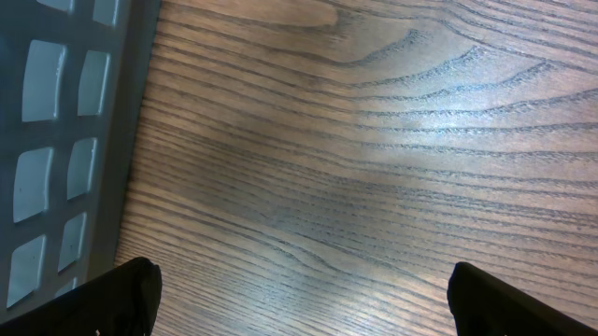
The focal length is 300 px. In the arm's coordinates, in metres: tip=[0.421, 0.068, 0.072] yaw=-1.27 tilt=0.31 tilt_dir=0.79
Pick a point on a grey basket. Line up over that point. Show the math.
Grey basket: at (76, 42)
Going straight down, the gripper lands at: (319, 204)
Offset right in the image ≈ -0.079 m
Offset up in the image ≈ 0.075 m
Image right, in the arm's axes = (cos(yaw), sin(yaw)) = (cos(-1.27), sin(-1.27)) = (0.296, -0.955)
Image up, in the arm's axes = (-sin(yaw), cos(yaw)) = (0.955, 0.296)
Move = offset right × image right + offset up × image up = -0.079 × (0.296, -0.955) + 0.075 × (0.955, 0.296) = (0.048, 0.098) m
Goal = tip + move = (0.421, 0.068) + (0.048, 0.098) = (0.469, 0.166) m
Distance to move = √(0.048² + 0.098²) = 0.109 m
Lined up already (within 0.02 m)? 0.109 ≥ 0.02, so no
